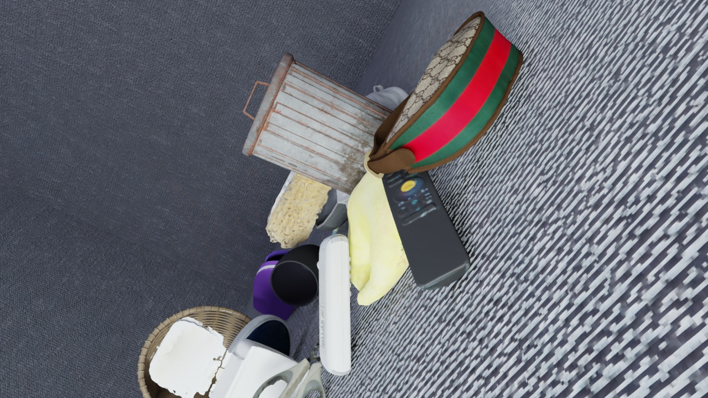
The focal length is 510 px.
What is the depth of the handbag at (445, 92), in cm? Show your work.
Edge pixels: (491, 23), (375, 173)
True size ≈ 16.7 cm
Size in the image = √((491 − 375)² + (173 − 23)²) = 190 px
Depth = focal length × true size ÷ size in the image = 510 × 16.7 ÷ 190 = 44.8 cm
